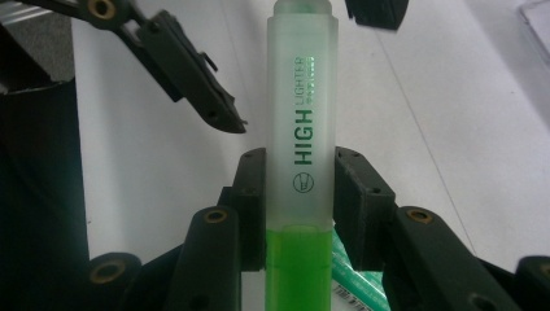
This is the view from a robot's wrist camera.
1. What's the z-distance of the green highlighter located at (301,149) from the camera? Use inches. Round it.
3 in
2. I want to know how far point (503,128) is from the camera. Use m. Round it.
0.16 m
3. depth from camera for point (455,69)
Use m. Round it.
0.17 m
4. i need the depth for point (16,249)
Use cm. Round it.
23 cm
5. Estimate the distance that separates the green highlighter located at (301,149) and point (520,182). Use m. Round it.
0.15 m
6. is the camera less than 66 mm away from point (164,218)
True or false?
false
